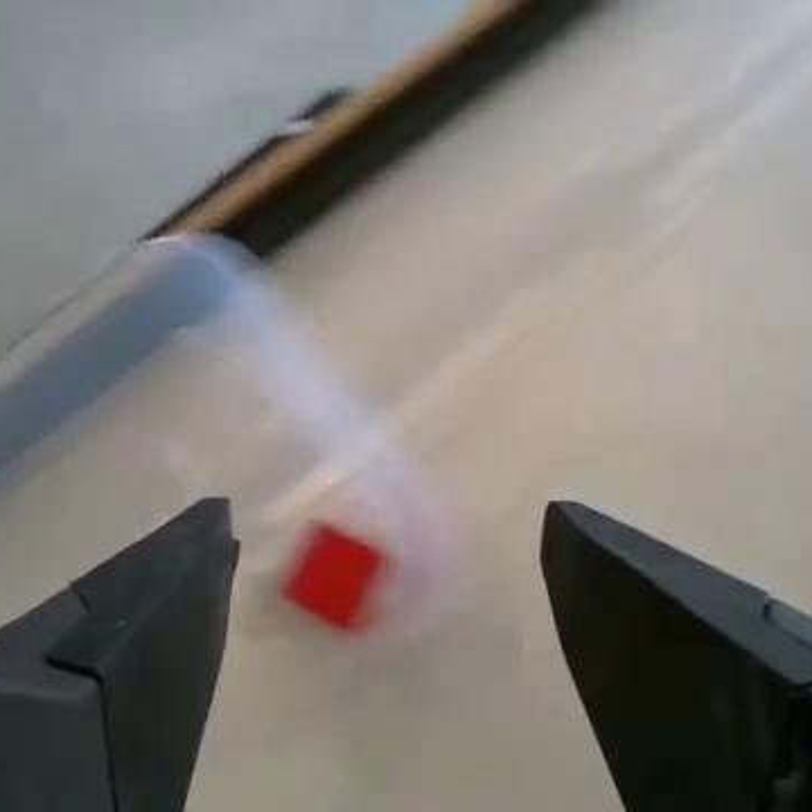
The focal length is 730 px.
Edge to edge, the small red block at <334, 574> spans 3.3 cm.
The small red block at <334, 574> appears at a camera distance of 26.8 cm.
